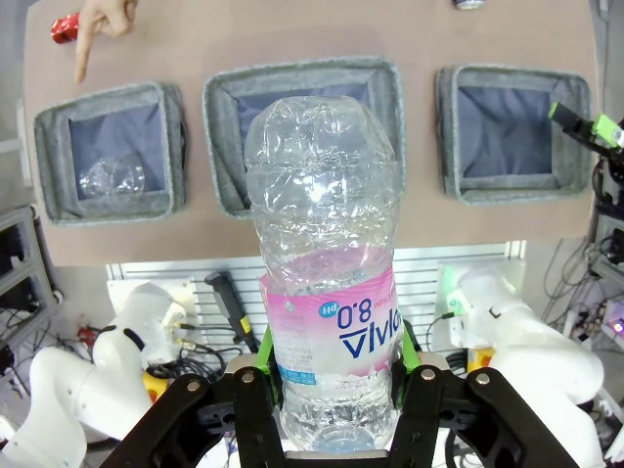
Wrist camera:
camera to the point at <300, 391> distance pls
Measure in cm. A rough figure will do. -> 12
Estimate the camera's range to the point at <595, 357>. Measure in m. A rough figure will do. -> 0.46
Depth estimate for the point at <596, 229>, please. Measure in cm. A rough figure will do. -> 150
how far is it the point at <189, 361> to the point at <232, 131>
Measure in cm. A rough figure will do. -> 63
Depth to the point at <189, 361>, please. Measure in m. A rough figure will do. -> 0.87
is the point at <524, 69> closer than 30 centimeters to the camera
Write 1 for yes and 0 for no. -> 0
